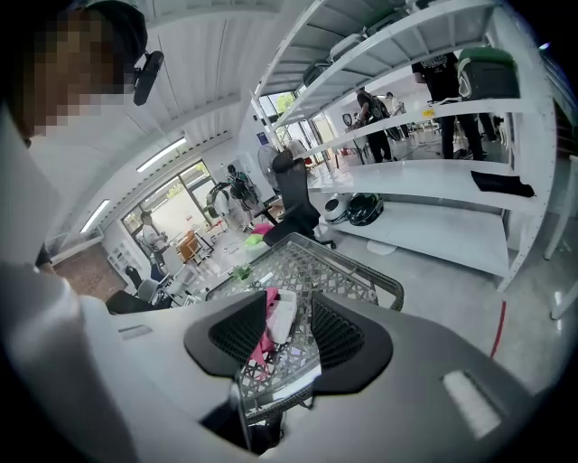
[request] Would the surface at <394, 222> be more than 30 inches from the camera in this shot? Write 1 for yes and 0 for no.
[reply] 1
[request] Guess how far the point near <284, 316> is from the lens. (in inches)
[reply] 13.4
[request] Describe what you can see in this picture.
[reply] A wide-angle view from your gripper shows a dark mesh basket holding pink and white items, with white shelves to the right, a black office chair behind it, and several people in a bright workspace in the background.
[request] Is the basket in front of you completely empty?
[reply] No, there are pink and white items in it.
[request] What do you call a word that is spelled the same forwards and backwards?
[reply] A palindrome
